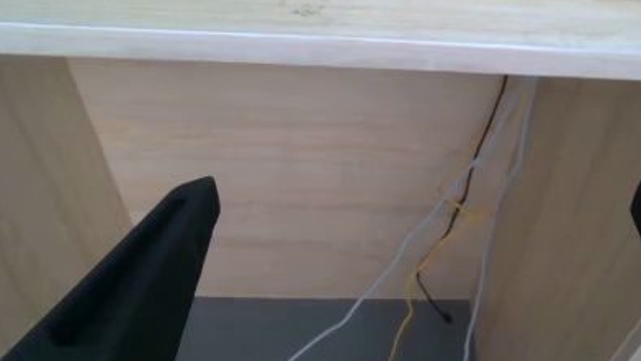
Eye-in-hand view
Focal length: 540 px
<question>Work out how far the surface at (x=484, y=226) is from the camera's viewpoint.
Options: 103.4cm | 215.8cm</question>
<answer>103.4cm</answer>
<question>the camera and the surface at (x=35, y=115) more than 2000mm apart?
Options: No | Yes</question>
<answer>No</answer>
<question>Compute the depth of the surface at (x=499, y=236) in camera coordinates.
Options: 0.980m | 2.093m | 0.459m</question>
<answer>0.980m</answer>
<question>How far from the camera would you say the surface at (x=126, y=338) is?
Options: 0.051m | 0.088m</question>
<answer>0.088m</answer>
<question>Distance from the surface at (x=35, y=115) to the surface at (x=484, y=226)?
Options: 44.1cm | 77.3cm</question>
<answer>77.3cm</answer>
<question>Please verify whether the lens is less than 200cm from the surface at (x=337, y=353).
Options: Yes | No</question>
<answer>Yes</answer>
